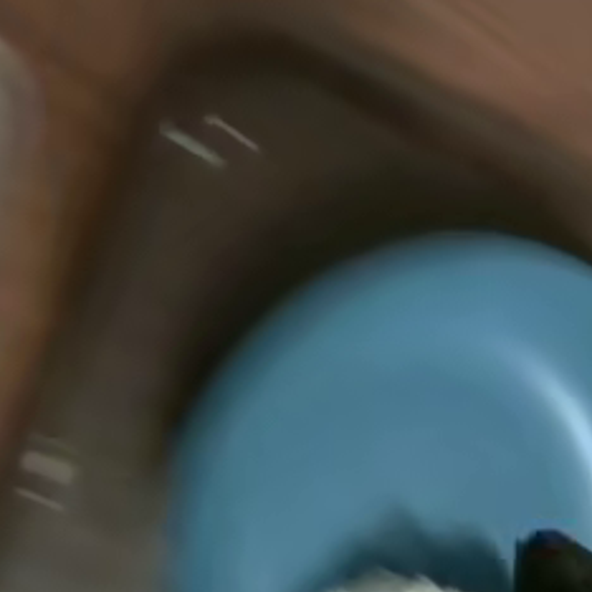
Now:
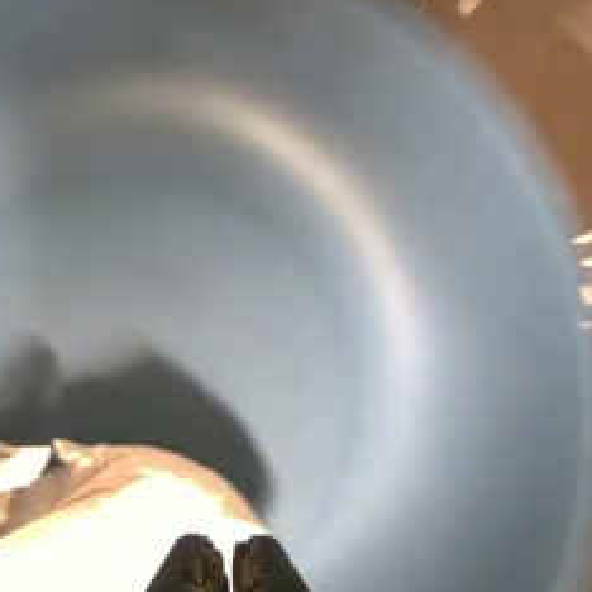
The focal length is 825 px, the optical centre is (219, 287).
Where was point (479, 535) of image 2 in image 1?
out of view
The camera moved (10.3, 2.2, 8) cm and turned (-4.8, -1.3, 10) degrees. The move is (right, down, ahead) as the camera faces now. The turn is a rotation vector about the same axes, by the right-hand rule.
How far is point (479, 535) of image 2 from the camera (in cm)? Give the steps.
Match in image 1: out of view, so can't triangulate
Depth by eye ≈ 20.2 cm
